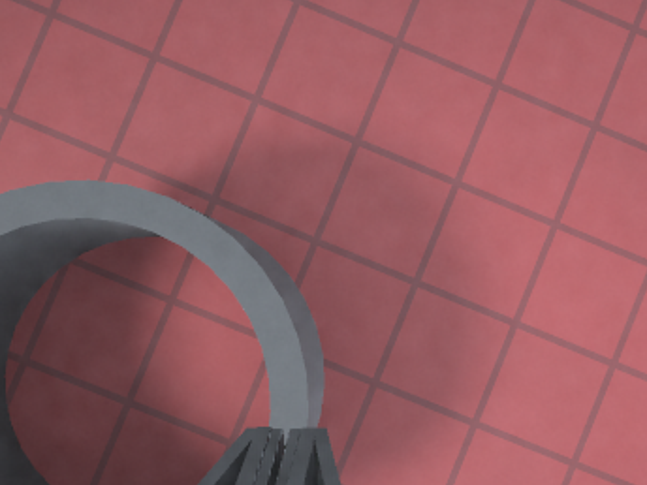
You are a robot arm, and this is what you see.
In the real scene, pixel <220, 284> and pixel <311, 249> are separated by 2.6 cm, point to point.
The depth of pixel <595, 329> is 19.5 cm.
The estimated distance from pixel <456, 158> to pixel <194, 262> is 7.6 cm.
The distance from pixel <63, 55> to pixel <482, 482> is 16.0 cm.
In this image, the depth of pixel <194, 262> is roughly 20.4 cm.
